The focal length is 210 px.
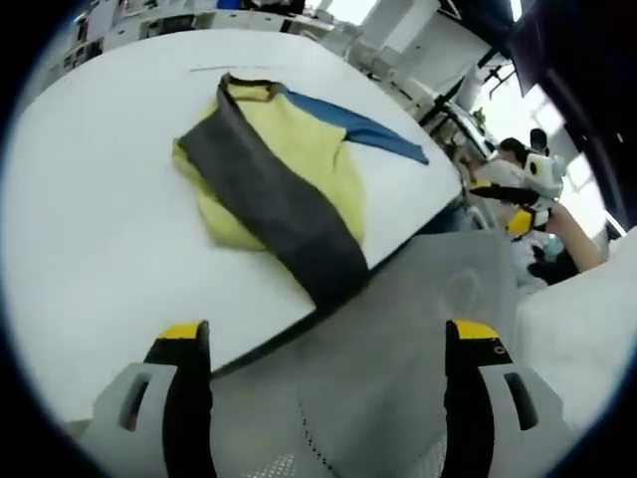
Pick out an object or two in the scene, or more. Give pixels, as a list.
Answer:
- white table (90,239)

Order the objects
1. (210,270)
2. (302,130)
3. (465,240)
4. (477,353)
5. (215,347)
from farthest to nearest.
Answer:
(302,130), (465,240), (210,270), (215,347), (477,353)

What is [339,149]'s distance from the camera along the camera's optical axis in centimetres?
33.3

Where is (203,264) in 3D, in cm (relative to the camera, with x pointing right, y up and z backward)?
(-12.4, -3.0, -18.5)

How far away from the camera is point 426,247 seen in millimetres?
322

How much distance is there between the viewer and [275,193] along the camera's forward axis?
0.233 metres

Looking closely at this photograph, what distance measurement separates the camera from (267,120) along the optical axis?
12.41 inches

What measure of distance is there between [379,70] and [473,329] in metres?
3.769

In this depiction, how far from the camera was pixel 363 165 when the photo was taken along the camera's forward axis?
0.375m

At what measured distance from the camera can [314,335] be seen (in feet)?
0.759

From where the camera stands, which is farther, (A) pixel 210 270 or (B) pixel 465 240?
(B) pixel 465 240

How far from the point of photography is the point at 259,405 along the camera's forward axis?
0.150 metres

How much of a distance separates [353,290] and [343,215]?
9.6 cm

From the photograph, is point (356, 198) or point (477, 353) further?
point (356, 198)

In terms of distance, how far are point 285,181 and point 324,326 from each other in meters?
0.187

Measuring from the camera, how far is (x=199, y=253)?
0.615ft

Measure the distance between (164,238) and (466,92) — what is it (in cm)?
107.7

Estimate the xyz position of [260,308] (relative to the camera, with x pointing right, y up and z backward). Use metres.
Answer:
(-0.065, -0.073, -0.192)
